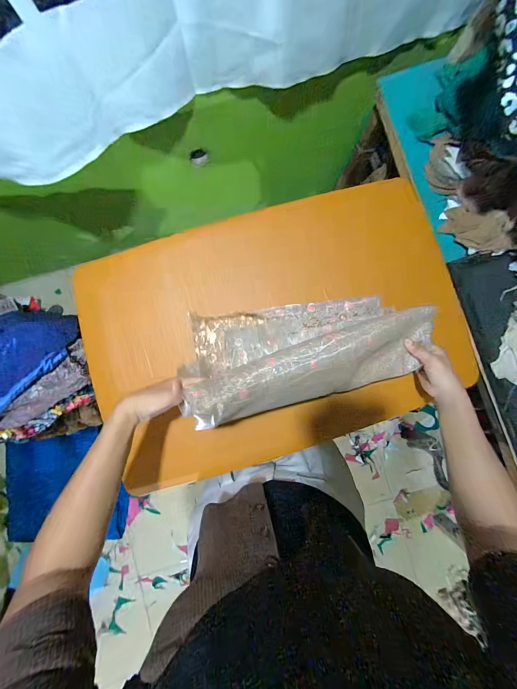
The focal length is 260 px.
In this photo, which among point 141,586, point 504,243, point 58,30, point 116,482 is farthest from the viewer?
point 141,586

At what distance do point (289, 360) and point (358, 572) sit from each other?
0.991 ft

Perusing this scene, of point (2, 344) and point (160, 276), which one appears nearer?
point (160, 276)

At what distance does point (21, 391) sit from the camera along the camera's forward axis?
1.967 ft

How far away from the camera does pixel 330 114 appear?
0.802m

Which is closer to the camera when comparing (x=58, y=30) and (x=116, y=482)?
(x=116, y=482)

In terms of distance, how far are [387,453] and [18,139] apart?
1583mm

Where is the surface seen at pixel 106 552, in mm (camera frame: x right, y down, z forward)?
(-650, 891, 1116)

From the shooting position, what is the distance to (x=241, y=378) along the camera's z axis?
1.077ft

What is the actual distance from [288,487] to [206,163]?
0.937 m

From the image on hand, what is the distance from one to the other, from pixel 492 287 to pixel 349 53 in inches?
25.76

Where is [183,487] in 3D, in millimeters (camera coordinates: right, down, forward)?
(-340, 650, 1185)

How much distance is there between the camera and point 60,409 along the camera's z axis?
67.2cm

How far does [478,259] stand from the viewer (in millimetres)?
629

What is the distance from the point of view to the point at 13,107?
1.631ft

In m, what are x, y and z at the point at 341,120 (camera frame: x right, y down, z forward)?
(0.258, -0.697, 0.810)

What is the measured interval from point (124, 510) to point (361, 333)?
1291 millimetres

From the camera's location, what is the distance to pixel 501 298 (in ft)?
2.055

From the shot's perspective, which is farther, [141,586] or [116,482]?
[141,586]

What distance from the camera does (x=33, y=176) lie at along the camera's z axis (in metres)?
0.633

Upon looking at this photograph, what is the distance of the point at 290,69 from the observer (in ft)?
2.059

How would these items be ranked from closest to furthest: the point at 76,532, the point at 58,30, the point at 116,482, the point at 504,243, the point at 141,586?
1. the point at 76,532
2. the point at 116,482
3. the point at 58,30
4. the point at 504,243
5. the point at 141,586

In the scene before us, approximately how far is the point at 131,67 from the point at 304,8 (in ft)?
1.210
